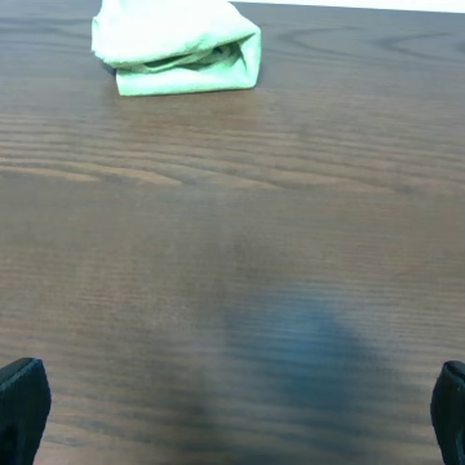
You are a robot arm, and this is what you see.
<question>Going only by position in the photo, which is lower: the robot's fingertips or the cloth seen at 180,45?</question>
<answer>the robot's fingertips</answer>
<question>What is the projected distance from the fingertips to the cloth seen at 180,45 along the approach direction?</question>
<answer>about 32.3 centimeters</answer>
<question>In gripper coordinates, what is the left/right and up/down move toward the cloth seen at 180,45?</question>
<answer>left: 4.9 centimeters, up: 5.9 centimeters</answer>
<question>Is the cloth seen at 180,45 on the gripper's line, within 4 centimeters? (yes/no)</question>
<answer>no</answer>
